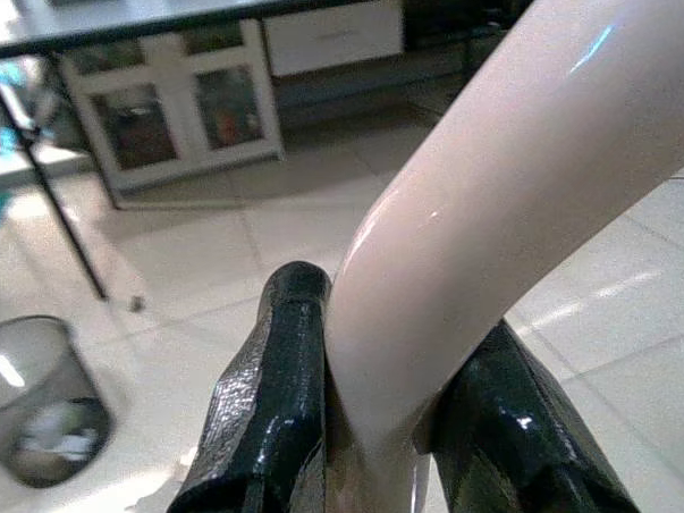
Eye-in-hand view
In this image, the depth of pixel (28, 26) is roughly 41.2 inches.
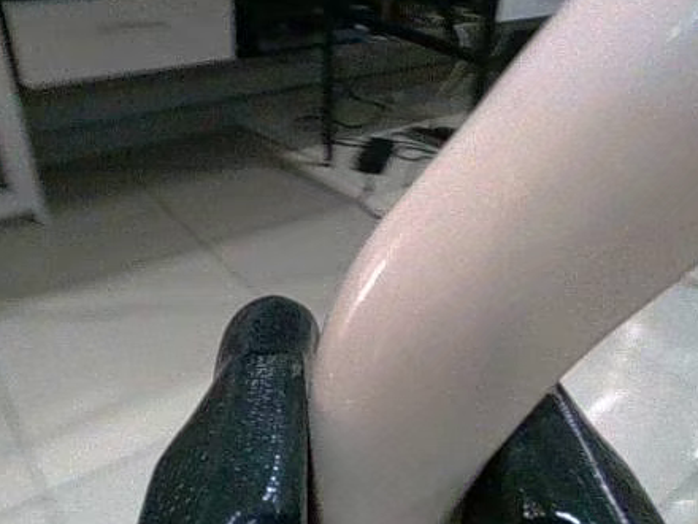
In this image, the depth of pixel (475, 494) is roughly 2.5 inches.
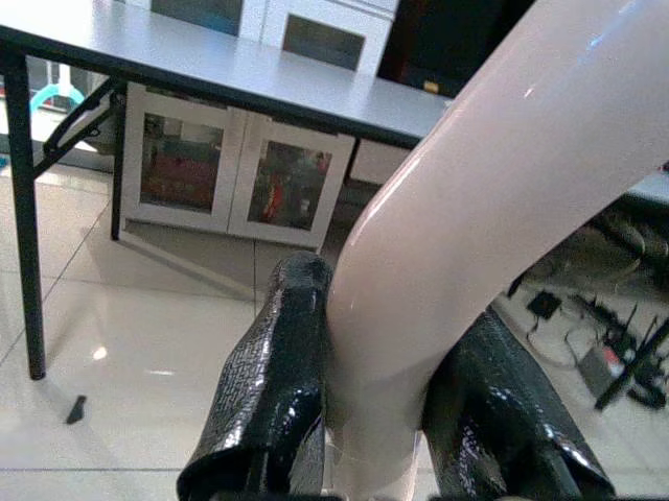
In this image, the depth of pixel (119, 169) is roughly 46.1 inches.
